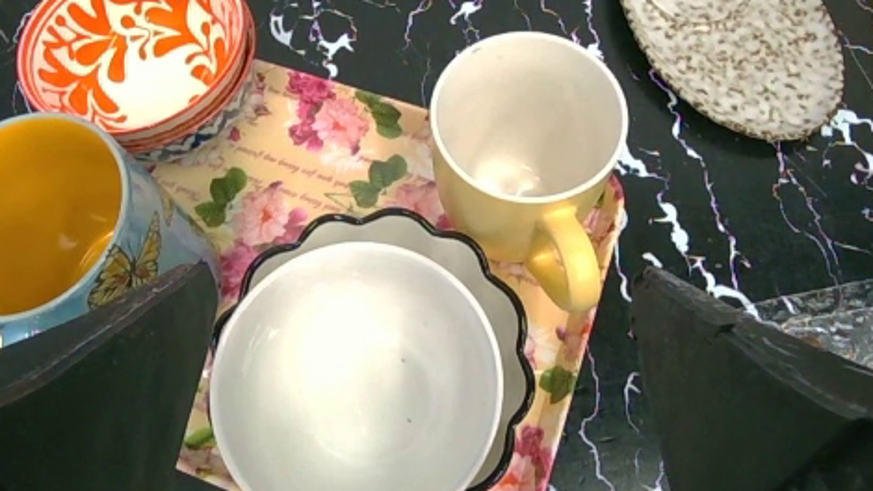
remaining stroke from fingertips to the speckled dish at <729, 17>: 28 cm.
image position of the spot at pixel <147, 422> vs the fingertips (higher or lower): Lower.
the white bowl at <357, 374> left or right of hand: Left.
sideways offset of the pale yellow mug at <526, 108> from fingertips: Right by 5 cm.
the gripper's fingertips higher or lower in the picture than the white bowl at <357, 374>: Higher.
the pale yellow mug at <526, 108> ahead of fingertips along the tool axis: 17 cm.
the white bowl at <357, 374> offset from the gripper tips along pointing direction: 7 cm.
